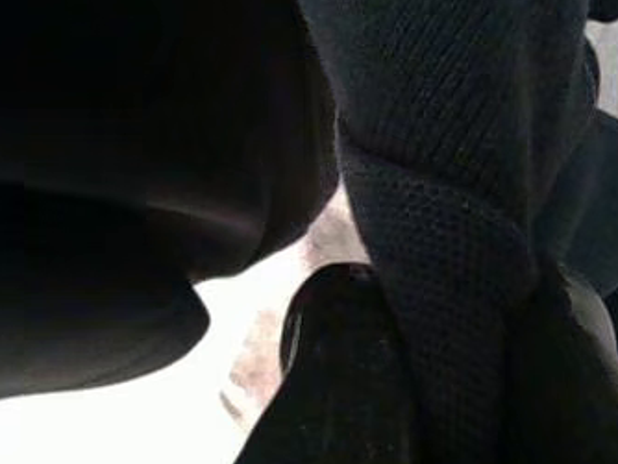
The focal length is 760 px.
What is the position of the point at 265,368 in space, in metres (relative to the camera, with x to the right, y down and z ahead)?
(-0.038, 0.123, 0.673)

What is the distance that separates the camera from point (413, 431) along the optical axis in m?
0.059

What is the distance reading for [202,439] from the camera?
683 mm

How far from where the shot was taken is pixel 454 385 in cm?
6.4

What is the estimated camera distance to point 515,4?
71mm

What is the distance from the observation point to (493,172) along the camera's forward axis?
6.9 cm

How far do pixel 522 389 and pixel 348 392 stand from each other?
15 millimetres

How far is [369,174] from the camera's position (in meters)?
0.070

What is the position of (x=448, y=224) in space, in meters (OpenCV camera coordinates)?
(0.013, -0.001, 0.067)

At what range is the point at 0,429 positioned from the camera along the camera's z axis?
0.736 m

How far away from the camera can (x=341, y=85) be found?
0.246ft

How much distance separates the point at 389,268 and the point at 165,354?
0.231 metres

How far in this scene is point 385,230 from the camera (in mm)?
69

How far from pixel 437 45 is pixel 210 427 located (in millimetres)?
651

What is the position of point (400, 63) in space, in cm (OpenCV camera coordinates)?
(0.9, -1.6, 7.0)
